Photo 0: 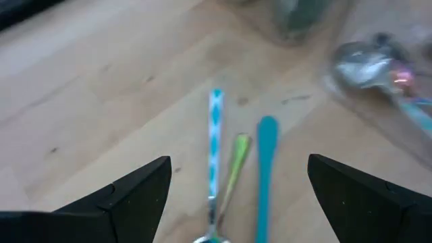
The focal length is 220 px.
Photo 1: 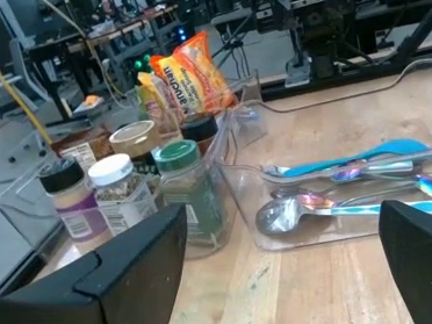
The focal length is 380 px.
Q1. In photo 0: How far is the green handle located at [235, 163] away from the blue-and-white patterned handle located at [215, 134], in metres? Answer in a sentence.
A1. The real-world distance between the green handle located at [235, 163] and the blue-and-white patterned handle located at [215, 134] is approximately 0.032m.

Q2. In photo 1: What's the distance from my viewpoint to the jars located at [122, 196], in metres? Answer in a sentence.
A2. From the lens, the jars located at [122, 196] are about 0.396m away.

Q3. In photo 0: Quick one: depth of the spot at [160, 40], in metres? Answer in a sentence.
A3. The z-distance from the camera to the spot at [160, 40] is 0.242m.

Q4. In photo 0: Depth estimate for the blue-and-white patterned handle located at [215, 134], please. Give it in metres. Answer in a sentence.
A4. In camera coordinates, the blue-and-white patterned handle located at [215, 134] has a depth of 0.201m.

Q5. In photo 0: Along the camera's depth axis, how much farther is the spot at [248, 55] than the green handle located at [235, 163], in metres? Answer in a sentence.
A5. Relative to the green handle located at [235, 163], the spot at [248, 55] is further back by 0.043m.

